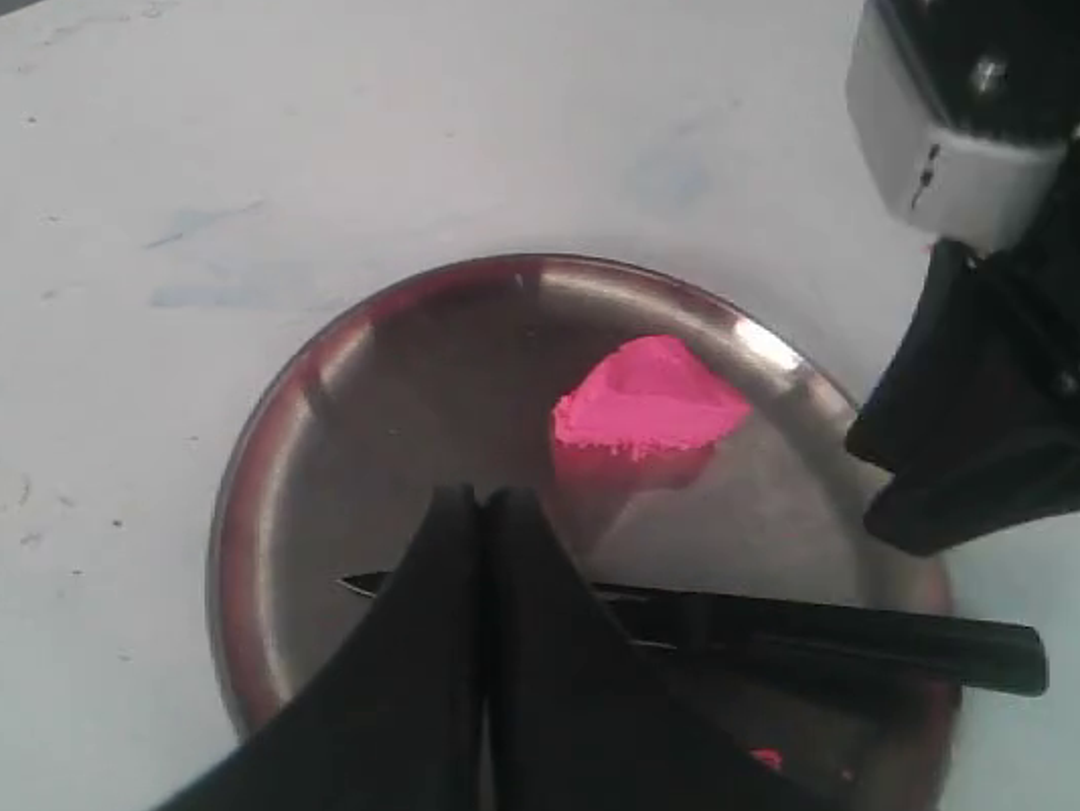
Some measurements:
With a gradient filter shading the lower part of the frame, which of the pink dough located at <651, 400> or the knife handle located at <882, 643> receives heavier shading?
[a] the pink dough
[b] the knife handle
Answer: b
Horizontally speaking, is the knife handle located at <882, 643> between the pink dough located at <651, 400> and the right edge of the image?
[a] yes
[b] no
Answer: a
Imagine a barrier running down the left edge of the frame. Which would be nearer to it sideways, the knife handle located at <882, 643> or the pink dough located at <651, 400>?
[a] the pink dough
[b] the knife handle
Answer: a
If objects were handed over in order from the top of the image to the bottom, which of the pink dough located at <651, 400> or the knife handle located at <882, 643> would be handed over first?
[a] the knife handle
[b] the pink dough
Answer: b
